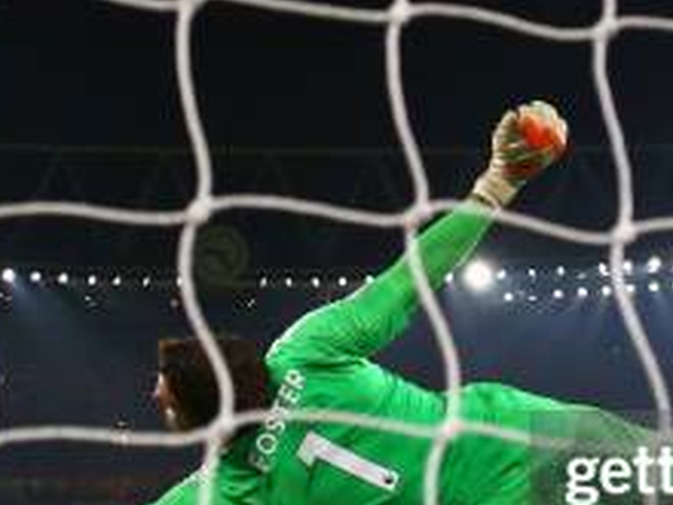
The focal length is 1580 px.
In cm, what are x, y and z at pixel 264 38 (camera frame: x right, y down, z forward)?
(-99, -296, 2208)

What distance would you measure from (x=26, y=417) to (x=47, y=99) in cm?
868

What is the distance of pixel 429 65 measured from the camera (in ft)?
76.4

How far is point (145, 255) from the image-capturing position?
28.5 metres

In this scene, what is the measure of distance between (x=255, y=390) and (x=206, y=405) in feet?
0.43

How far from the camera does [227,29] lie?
21.8m

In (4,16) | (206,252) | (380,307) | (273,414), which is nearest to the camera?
(273,414)

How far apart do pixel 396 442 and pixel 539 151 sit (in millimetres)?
839

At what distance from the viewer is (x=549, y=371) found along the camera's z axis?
29.9 meters

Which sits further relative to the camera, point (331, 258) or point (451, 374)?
point (331, 258)

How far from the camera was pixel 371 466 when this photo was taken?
4.09m

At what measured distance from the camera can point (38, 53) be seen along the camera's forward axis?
22.2 m

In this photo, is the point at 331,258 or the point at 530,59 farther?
the point at 331,258

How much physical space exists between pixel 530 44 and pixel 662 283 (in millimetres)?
9803

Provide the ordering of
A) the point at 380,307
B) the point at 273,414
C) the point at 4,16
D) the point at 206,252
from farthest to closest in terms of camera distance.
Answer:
the point at 206,252
the point at 4,16
the point at 380,307
the point at 273,414

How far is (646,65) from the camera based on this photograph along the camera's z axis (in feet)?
72.8

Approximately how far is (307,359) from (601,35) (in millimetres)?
1311

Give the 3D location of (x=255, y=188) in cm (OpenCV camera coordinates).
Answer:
(-123, -97, 2414)

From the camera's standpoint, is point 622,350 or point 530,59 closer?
point 530,59

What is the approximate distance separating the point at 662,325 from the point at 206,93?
11327mm

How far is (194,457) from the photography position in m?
28.4

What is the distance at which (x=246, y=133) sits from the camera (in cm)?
2462

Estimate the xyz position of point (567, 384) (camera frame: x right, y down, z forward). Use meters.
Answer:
(4.36, 2.48, 29.70)
